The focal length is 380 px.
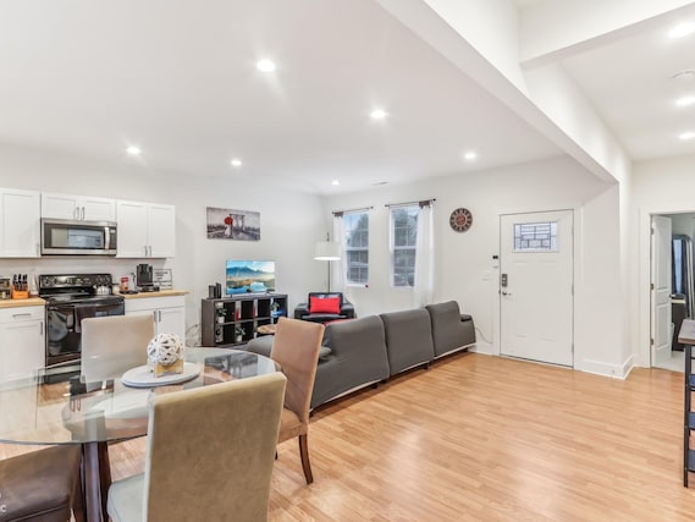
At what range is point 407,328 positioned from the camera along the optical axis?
4.42 m

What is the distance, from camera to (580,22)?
1.89 m

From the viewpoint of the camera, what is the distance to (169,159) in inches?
191

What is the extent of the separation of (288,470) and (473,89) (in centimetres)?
301

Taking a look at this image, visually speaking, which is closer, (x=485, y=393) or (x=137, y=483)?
(x=137, y=483)

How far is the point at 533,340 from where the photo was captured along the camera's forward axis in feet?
16.9

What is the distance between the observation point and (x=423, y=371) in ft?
15.4

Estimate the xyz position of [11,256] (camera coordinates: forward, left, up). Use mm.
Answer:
(4046, 3591, 53)

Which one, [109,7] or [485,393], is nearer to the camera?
[109,7]

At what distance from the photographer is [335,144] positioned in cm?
429

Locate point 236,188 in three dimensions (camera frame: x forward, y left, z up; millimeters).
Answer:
(6238, 1814, 1176)

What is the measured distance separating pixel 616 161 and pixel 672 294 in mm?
3429

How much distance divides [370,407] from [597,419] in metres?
1.94

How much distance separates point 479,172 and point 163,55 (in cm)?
445

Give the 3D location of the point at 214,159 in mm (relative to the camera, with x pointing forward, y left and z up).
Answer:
(4896, 1707, 1300)

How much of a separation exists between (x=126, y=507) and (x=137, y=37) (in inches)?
93.4

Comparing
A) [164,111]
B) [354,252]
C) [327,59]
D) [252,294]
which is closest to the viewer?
[327,59]

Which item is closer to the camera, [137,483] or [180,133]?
[137,483]

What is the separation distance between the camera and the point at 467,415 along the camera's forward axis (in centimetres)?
340

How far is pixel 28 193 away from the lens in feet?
13.5

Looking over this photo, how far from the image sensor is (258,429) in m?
1.36

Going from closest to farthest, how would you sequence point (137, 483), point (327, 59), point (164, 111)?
point (137, 483) < point (327, 59) < point (164, 111)

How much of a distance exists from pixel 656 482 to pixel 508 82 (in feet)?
8.41
